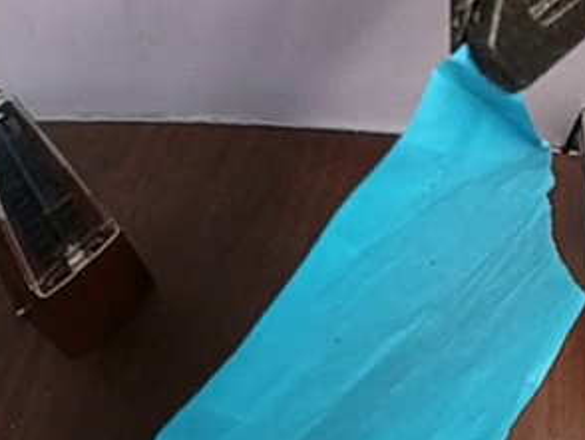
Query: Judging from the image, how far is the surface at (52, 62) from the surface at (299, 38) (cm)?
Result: 30.2 cm
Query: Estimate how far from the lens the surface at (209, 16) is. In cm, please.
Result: 65.9 cm
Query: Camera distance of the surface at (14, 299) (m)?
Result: 0.516 m
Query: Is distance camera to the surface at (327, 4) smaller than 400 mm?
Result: no
